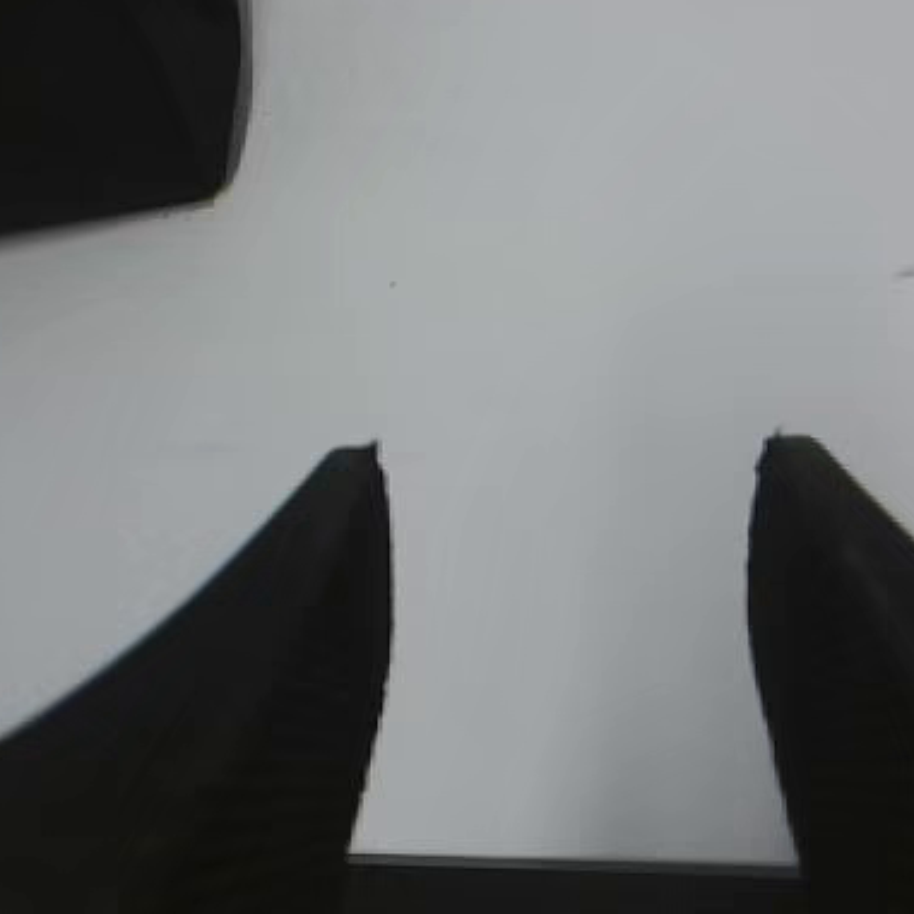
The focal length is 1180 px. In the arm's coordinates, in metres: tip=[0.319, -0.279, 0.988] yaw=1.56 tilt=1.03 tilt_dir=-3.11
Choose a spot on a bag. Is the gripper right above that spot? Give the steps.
Bag: pixel (27, 1)
Going straight down, the gripper lands at: (622, 871)
Offset right in the image ≈ -0.174 m
Offset up in the image ≈ 0.239 m
Image right, in the arm's axes = (cos(yaw), sin(yaw)) = (cos(1.56), sin(1.56)) = (0.011, 1.000)
Image up, in the arm's axes = (-sin(yaw), cos(yaw)) = (-1.000, 0.011)
Move = offset right × image right + offset up × image up = -0.174 × (0.011, 1.000) + 0.239 × (-1.000, 0.011) = (-0.241, -0.171) m
New position = tip + move = (0.319, -0.279) + (-0.241, -0.171) = (0.078, -0.450) m
Distance to move = √((-0.241)² + (-0.171)²) = 0.296 m
Lined up (within 0.02 m)? 0.296 ≥ 0.02, so no
